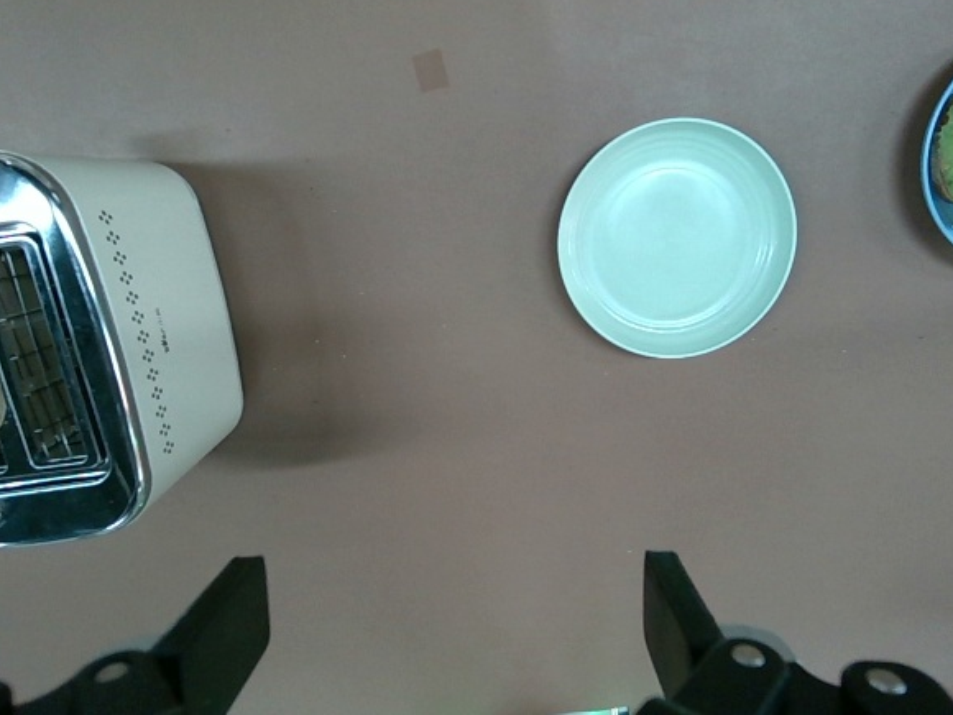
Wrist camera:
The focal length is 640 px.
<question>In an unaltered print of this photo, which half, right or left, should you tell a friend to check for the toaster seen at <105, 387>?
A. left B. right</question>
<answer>A</answer>
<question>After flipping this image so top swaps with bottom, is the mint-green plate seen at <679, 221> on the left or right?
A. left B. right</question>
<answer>B</answer>
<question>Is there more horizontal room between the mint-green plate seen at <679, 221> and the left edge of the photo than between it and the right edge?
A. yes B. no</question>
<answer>A</answer>
